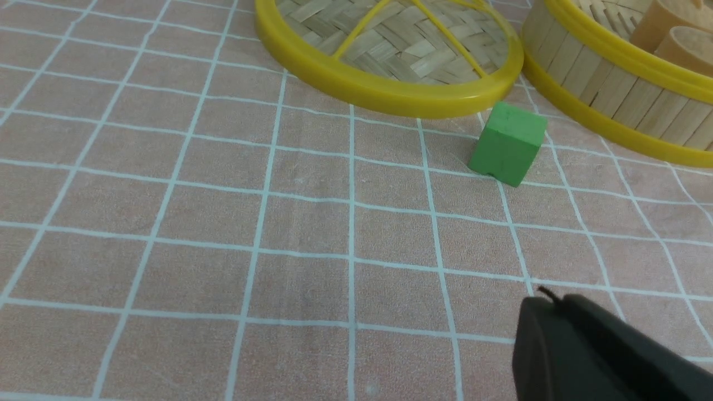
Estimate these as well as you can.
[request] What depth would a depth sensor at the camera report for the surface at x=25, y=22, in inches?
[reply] 13.5 inches
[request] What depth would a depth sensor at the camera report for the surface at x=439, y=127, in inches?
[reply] 14.0 inches
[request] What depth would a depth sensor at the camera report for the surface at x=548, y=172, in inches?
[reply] 13.6 inches
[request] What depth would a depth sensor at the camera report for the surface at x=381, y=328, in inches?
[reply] 9.2 inches
